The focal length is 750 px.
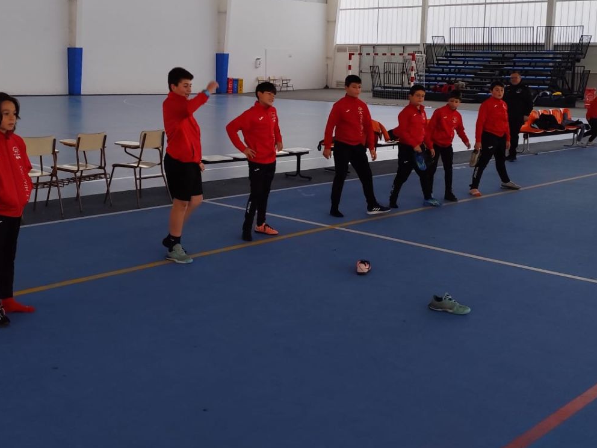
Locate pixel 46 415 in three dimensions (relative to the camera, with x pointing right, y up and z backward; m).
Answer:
(-1.39, -1.05, -4.20)

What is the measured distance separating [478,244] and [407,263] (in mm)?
1267

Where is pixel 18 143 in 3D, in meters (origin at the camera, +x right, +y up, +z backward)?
(-2.07, 0.60, -5.50)

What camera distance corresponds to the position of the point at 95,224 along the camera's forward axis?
8788mm

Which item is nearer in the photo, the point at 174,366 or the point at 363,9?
the point at 174,366

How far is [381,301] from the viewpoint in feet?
20.6

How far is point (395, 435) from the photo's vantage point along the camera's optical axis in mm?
4087

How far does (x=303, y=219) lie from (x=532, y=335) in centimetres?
422

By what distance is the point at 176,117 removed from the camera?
7023 mm

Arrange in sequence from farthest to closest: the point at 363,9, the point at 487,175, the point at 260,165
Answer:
the point at 363,9, the point at 487,175, the point at 260,165

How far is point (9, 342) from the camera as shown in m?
5.22

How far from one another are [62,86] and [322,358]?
3041 centimetres

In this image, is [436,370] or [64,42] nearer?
[436,370]

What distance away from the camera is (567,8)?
115 feet

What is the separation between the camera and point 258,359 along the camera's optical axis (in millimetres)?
5020

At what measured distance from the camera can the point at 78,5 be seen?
31890 mm

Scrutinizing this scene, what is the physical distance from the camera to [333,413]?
4305 millimetres

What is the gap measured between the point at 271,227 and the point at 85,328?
3.48 metres

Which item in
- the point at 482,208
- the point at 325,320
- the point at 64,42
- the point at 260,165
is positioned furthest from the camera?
the point at 64,42

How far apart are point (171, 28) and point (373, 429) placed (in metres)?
34.1

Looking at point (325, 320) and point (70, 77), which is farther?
point (70, 77)

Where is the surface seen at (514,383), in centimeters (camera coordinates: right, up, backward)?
(135, -99, -477)

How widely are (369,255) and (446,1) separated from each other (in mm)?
34367
